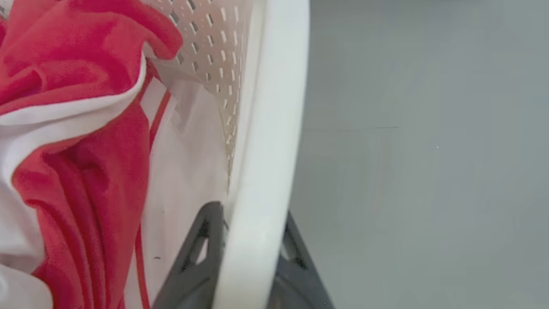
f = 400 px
Q1. Need depth of point [438, 131] from the camera. (Unit: mm) No need to be exact.
A1. 243

Q2. From where this photo was taken, how far away is point [9, 283]? (Unit: mm) No need to be exact.
A2. 125

Q3. In this picture, how far from the camera is point [542, 198]? (Unit: mm) No need to be exact.
A3. 236

Q4. distance point [9, 283] and point [470, 12]
(Unit: mm) No need to be exact.
A4. 290

Q5. depth from camera for point [393, 141]
(Unit: mm) No need to be exact.
A5. 240

